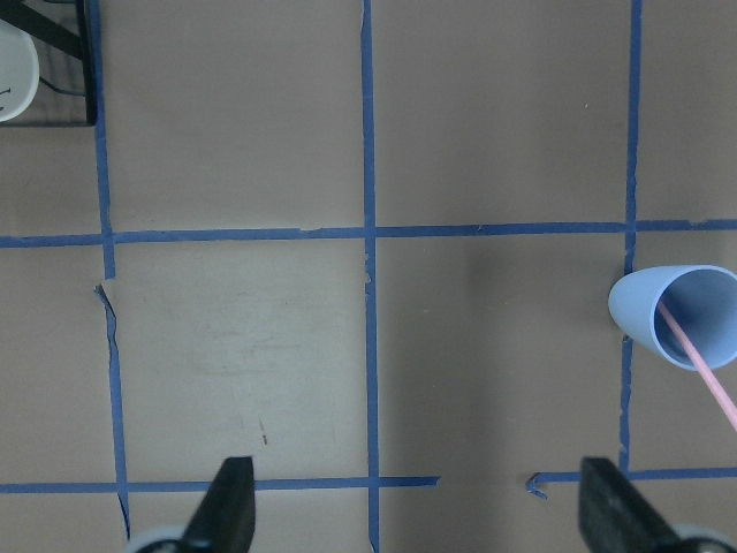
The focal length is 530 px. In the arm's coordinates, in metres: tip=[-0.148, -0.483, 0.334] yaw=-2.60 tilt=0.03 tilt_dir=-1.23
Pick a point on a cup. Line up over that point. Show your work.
Cup: at (699, 293)
Going straight down, the gripper lands at: (383, 310)
Offset right in the picture: about 0.267 m
Offset up in the picture: about 0.019 m
Picture right, in the arm's axes = (cos(yaw), sin(yaw)) = (cos(-2.60), sin(-2.60)) = (-0.857, -0.516)
Picture up, in the arm's axes = (-sin(yaw), cos(yaw)) = (0.516, -0.857)
Move = offset right * picture right + offset up * picture up = 0.267 * (-0.857, -0.516) + 0.019 * (0.516, -0.857) = (-0.219, -0.154) m
Goal = tip + move = (-0.148, -0.483) + (-0.219, -0.154) = (-0.367, -0.637) m
Length of the move = sqrt((-0.219)^2 + (-0.154)^2) = 0.268 m
Lined up before moving (within 0.02 m)? 0.268 >= 0.02, so no
